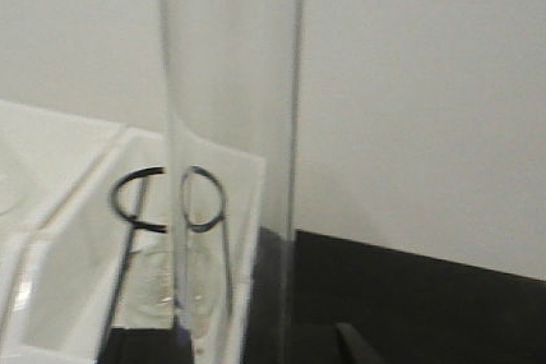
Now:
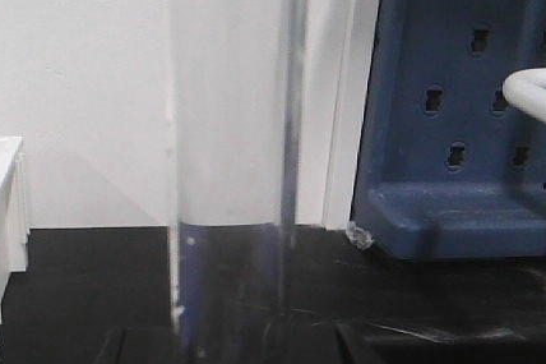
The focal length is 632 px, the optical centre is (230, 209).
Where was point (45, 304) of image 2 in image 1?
hidden
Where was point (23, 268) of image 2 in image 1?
hidden
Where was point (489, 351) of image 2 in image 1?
out of view
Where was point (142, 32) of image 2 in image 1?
[423, 70]
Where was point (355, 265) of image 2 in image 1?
out of view
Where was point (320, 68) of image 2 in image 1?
out of view
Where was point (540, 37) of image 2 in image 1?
out of view
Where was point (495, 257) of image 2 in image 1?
out of view
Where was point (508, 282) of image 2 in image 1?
out of view
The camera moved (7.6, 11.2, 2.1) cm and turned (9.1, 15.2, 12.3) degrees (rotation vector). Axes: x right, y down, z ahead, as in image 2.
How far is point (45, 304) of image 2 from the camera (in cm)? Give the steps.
Match in image 1: hidden, so can't triangulate
Depth ≈ 50.2 cm
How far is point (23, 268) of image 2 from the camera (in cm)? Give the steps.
Match in image 1: hidden, so can't triangulate
Depth ≈ 54.4 cm
